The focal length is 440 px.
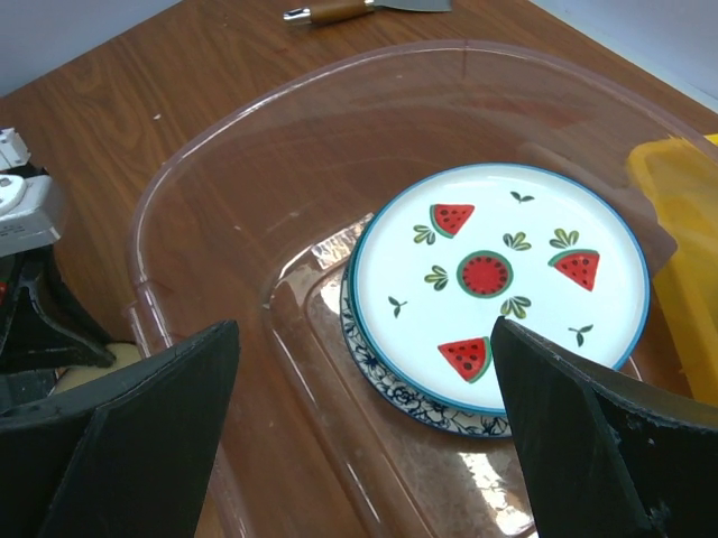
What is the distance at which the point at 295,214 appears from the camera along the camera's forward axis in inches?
16.90

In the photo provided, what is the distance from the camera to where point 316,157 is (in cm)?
38.2

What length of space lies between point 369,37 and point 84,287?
0.466m

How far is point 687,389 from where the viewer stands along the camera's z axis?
33.5 cm

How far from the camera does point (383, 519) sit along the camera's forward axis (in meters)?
0.334

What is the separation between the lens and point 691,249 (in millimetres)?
289

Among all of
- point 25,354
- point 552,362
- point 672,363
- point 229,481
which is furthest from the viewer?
point 672,363

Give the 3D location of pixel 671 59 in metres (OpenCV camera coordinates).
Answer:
(0.337, -0.240, 0.484)

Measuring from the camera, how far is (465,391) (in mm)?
292

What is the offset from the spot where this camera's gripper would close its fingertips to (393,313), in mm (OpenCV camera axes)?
(20, 10, 182)

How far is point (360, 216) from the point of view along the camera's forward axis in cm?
45.7

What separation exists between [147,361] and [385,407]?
0.947 ft

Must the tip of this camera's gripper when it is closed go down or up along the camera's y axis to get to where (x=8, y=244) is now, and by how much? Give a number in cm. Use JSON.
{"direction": "up", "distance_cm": 3.5}

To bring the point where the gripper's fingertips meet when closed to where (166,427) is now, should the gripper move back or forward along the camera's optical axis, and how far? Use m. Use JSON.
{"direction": "back", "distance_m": 0.053}

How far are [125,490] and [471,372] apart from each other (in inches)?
9.76

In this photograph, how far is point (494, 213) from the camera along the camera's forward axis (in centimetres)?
35.9

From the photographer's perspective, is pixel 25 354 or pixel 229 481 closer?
pixel 229 481

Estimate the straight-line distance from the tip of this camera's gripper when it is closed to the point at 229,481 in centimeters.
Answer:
12.6

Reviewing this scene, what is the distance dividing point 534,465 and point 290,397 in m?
0.303

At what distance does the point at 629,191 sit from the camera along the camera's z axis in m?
0.311

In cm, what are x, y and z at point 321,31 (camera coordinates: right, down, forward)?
(-6.4, -33.8, 60.6)

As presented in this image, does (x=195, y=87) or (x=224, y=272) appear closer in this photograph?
(x=224, y=272)

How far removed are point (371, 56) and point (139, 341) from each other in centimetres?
25.6

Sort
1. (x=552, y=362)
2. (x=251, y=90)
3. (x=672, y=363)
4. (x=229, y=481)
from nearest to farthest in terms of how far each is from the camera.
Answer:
(x=552, y=362), (x=229, y=481), (x=672, y=363), (x=251, y=90)

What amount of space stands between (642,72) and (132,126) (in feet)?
2.055

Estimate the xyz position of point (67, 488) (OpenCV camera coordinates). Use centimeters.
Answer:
(-4.5, 3.2, 6.5)

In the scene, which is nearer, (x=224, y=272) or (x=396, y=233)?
(x=396, y=233)
